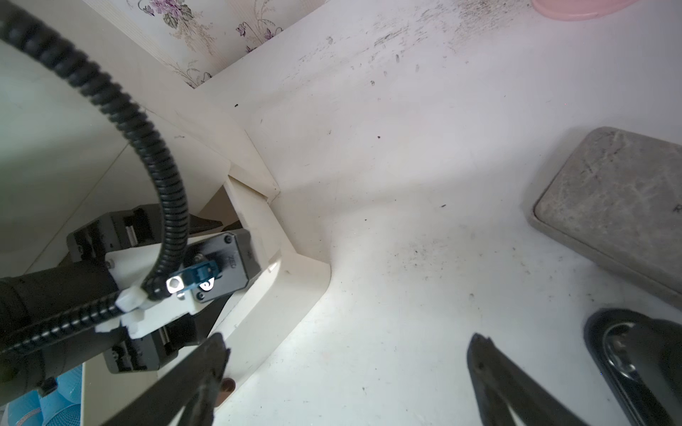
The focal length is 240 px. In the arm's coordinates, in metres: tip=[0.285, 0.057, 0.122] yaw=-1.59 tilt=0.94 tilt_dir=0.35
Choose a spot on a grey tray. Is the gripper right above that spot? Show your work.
Grey tray: at (607, 207)
Spot straight below the gripper: (409, 333)
Offset right in the picture ≈ 0.128 m
Offset up in the picture ≈ 0.066 m
Picture right, in the arm's axes = (cos(yaw), sin(yaw)) = (cos(-1.59), sin(-1.59)) = (-0.019, -1.000)
Picture up, in the arm's axes = (-sin(yaw), cos(yaw)) = (1.000, -0.019)
Move = offset right × picture right + offset up × picture up = 0.128 × (-0.019, -1.000) + 0.066 × (1.000, -0.019) = (0.064, -0.129) m
Target = tip + move = (0.285, 0.057) + (0.064, -0.129) = (0.349, -0.072) m
Distance to move = √(0.064² + (-0.129)²) = 0.144 m
Lined up (within 0.02 m)? 0.144 ≥ 0.02, so no
